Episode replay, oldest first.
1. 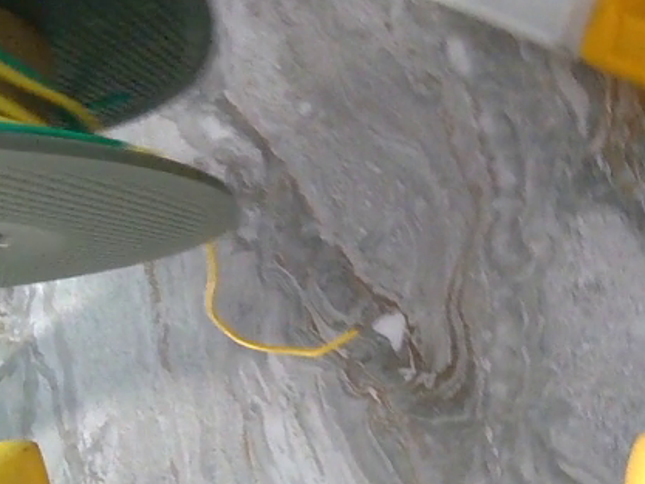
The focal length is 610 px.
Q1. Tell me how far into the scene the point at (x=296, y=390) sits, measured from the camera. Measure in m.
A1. 0.357m.

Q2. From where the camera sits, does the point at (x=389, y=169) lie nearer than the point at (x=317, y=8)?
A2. Yes.

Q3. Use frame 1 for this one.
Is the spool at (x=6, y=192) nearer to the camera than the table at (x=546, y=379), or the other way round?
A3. The spool.

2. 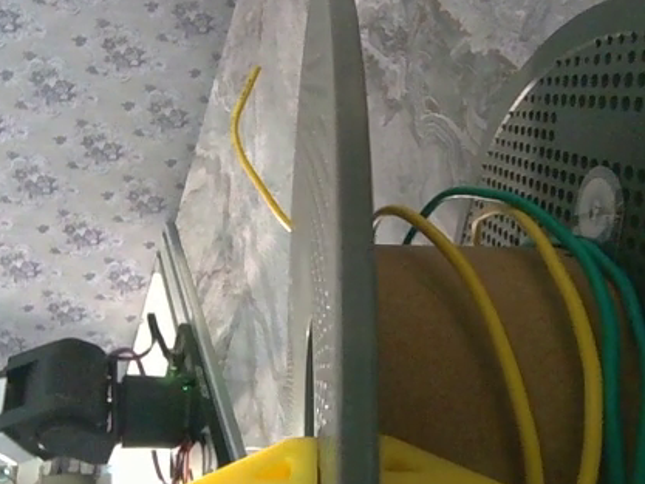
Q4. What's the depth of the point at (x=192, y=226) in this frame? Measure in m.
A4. 0.662m.

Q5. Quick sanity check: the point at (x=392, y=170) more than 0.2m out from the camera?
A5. Yes.

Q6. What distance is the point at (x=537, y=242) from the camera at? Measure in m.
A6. 0.148m.

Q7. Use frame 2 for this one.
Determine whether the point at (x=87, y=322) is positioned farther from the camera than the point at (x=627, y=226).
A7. Yes.

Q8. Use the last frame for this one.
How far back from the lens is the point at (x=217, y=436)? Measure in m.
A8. 0.486m.

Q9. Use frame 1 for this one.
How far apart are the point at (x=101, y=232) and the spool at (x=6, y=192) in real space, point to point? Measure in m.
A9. 0.046m.

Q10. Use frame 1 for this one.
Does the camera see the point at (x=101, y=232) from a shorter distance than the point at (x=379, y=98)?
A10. Yes.

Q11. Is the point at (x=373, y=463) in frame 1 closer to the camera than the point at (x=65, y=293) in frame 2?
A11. Yes.

